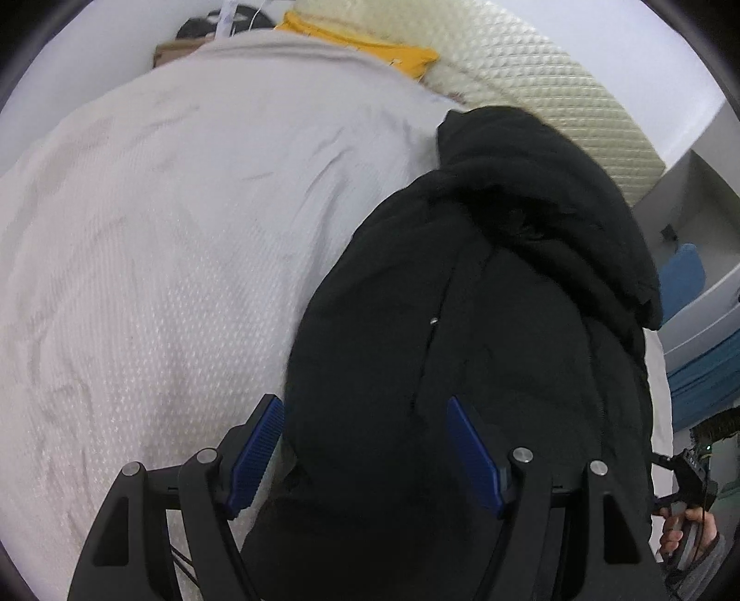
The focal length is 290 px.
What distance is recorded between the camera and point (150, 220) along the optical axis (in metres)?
0.185

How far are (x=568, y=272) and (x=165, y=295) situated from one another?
369mm

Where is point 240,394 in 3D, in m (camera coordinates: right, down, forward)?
(-0.078, 0.045, 0.157)

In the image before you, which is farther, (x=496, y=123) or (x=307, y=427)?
(x=496, y=123)

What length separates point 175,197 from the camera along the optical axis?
0.673ft

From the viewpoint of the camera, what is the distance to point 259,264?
205 millimetres

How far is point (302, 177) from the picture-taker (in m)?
0.269

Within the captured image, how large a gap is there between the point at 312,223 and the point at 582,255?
0.282 meters

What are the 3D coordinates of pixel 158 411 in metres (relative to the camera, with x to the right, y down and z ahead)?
(-0.126, 0.055, 0.130)

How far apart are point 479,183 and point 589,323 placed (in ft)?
0.724

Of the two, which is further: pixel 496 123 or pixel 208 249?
pixel 496 123

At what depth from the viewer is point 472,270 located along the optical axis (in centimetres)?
24.2

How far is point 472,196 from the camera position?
0.238 m

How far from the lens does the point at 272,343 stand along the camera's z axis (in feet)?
0.585

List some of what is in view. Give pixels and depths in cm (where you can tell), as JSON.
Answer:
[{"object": "quilted cream headboard", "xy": [555, 102]}, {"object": "blue chair", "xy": [684, 273]}, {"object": "pale textured bedspread", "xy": [161, 254], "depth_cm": 17.7}, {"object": "large black hooded jacket", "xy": [485, 301], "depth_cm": 23.1}, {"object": "yellow pillow", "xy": [370, 46]}]

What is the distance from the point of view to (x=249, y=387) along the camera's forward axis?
0.160 metres

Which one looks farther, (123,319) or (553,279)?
(553,279)

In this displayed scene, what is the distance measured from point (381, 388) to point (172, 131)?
0.401 metres
